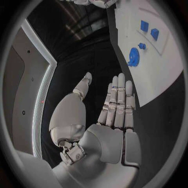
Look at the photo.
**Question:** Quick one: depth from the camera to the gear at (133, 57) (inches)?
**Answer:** Roughly 6 in

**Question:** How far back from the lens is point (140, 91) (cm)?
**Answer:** Roughly 16 cm

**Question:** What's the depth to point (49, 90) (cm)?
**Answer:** Roughly 113 cm

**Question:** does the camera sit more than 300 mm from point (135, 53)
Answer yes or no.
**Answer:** No

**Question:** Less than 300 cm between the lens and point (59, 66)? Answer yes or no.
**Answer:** Yes

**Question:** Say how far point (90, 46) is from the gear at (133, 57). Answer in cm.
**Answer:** Roughly 140 cm

